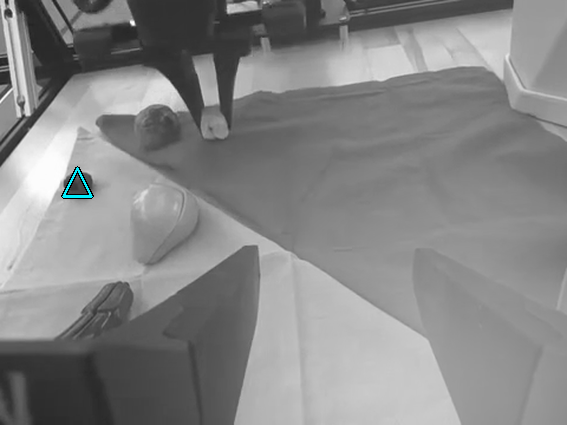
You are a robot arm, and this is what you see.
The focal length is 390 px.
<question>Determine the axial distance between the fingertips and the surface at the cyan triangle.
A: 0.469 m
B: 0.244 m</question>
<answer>B</answer>
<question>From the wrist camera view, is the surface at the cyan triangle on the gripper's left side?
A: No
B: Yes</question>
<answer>B</answer>
